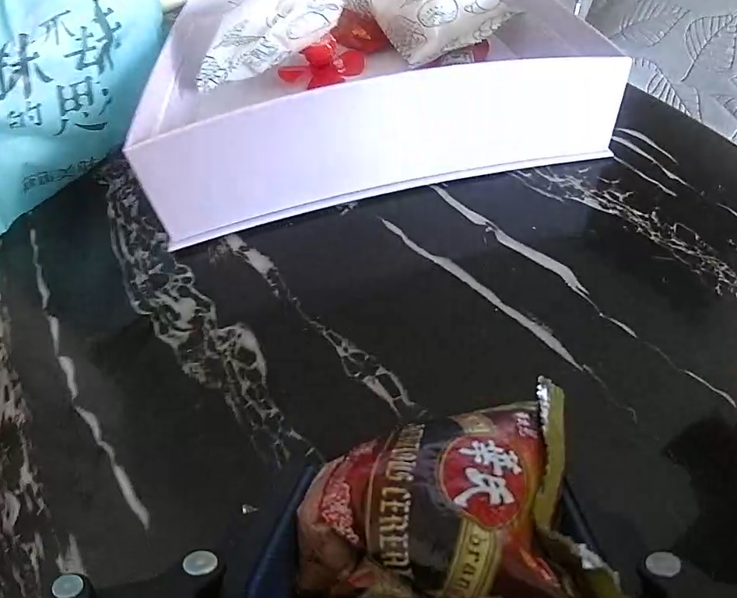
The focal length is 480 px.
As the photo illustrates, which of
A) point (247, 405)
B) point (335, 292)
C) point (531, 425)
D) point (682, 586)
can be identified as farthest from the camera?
point (335, 292)

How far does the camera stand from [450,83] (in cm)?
17.5

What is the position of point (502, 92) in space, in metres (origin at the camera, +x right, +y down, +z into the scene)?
(0.053, -0.087, 0.181)

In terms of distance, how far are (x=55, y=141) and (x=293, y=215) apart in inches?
6.33

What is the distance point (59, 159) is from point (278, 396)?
0.695 ft

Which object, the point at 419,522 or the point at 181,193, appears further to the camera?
the point at 181,193

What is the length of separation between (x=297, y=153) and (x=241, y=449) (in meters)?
0.116

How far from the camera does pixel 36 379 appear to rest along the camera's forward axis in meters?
0.185

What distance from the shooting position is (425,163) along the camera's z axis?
0.674 feet

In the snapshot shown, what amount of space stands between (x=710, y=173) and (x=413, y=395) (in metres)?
0.208

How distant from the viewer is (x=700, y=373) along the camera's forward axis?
0.147 metres

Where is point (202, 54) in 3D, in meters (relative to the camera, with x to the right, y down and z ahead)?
(-0.128, -0.183, 0.309)

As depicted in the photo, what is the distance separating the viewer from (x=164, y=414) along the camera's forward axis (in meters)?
0.167

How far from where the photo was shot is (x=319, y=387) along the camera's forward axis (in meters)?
0.165

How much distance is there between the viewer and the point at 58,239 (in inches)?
9.46

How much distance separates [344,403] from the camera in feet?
0.528

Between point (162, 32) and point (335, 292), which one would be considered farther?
point (162, 32)

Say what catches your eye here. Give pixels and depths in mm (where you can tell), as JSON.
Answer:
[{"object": "black marble table", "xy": [449, 277], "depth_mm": 186}, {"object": "turquoise bag", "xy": [21, 90]}, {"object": "white open box", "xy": [371, 145], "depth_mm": 192}, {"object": "crumpled red-and-gold cereal packet", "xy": [449, 526], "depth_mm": 73}]
